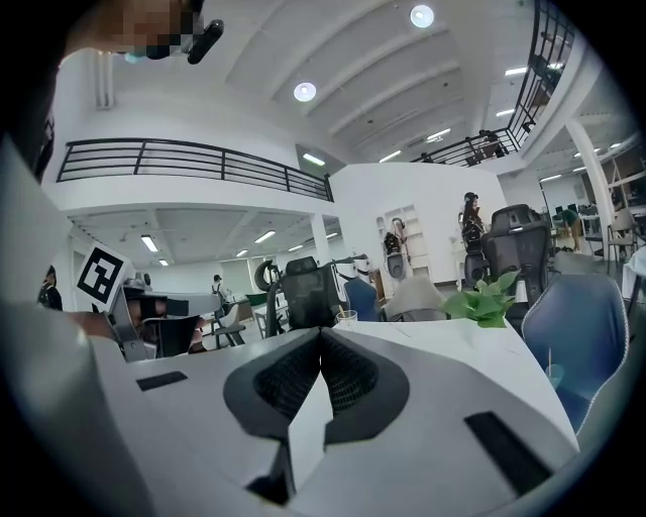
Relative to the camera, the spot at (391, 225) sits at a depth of 263.9 cm.
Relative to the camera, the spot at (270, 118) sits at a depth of 312.2 cm.
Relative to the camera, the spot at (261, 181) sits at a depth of 288.6 cm.
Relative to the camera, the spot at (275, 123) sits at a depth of 323.0 cm.
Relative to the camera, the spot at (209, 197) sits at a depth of 195.8 cm.
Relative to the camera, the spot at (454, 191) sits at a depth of 231.4 cm.
